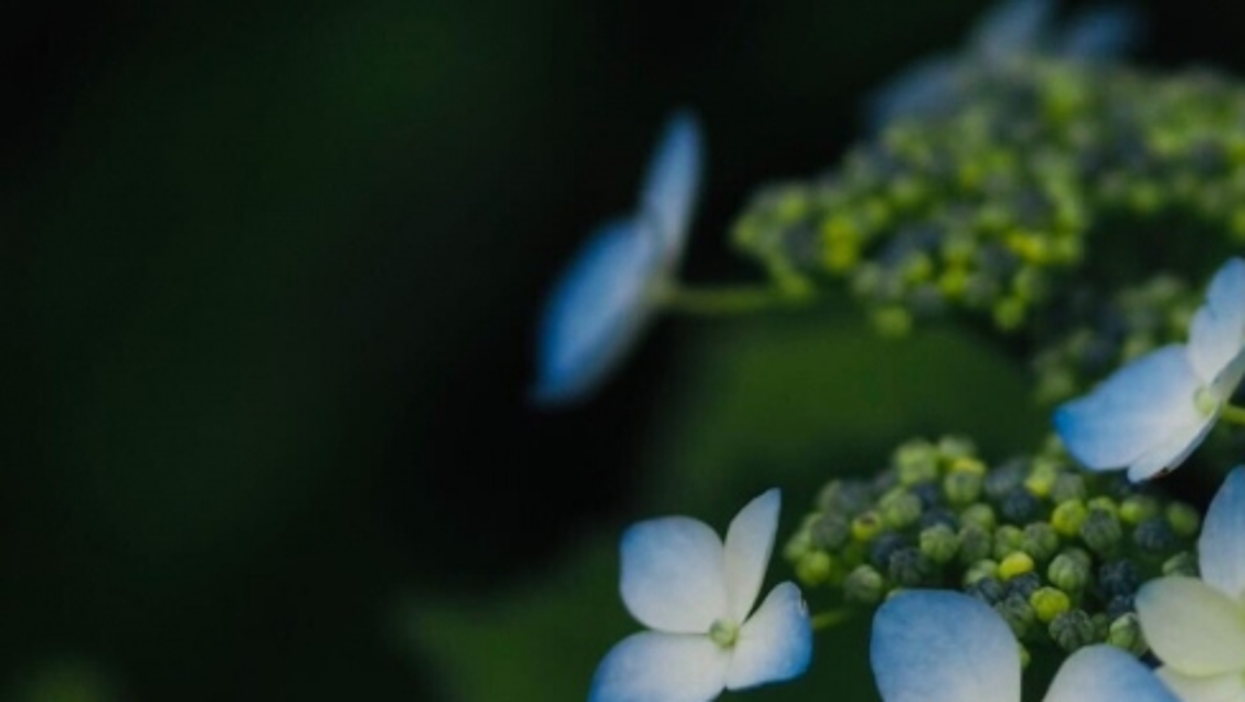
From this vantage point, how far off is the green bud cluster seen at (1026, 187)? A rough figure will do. About 445 millimeters from the camera.
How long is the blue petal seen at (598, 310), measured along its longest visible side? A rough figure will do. I make the blue petal seen at (598, 310) about 27 millimeters.
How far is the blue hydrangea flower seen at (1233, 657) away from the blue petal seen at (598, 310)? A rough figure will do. My estimate is 137 millimeters.
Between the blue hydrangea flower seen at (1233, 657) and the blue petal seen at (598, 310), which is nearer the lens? That would be the blue hydrangea flower.
